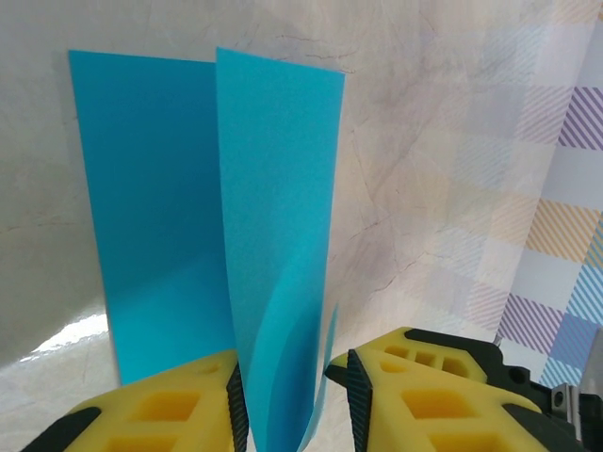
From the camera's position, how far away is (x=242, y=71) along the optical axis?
106 millimetres

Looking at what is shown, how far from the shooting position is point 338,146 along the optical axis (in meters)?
0.153

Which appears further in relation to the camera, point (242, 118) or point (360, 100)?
point (360, 100)

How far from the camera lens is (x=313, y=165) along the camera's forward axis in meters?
0.143

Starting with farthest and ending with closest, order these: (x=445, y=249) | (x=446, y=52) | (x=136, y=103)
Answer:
(x=445, y=249) → (x=446, y=52) → (x=136, y=103)

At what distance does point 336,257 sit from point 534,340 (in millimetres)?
647

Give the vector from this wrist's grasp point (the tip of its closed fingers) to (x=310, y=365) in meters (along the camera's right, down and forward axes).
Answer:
(0.006, 0.033, 0.088)

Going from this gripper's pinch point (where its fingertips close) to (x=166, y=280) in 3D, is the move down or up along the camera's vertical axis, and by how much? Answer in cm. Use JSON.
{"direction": "up", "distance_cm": 1.9}

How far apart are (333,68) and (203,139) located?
62 mm

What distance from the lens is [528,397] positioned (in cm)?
14.5

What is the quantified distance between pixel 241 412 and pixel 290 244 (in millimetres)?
74

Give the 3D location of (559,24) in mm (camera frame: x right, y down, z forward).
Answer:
(251, -194, 350)

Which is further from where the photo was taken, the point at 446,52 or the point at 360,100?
the point at 446,52

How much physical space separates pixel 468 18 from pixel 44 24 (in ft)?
0.705

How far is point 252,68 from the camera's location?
10.9 cm

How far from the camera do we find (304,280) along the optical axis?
15.9cm

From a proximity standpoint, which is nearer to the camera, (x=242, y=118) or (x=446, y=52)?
(x=242, y=118)

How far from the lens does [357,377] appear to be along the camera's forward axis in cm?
8.1

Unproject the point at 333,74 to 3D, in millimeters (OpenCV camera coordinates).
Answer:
(14, -57, 138)

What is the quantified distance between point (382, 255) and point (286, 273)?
0.085 m

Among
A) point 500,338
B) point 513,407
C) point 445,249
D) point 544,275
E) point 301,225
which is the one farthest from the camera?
point 500,338

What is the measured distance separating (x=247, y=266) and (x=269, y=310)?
0.024 meters

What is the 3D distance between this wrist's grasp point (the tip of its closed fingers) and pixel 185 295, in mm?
45

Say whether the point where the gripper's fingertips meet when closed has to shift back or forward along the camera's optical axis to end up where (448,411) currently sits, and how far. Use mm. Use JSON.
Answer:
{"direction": "back", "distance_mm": 25}

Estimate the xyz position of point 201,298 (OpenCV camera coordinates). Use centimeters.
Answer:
(-3.1, 2.4, 12.1)

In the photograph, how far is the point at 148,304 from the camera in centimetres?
10.8

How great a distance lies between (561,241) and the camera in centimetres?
60.1
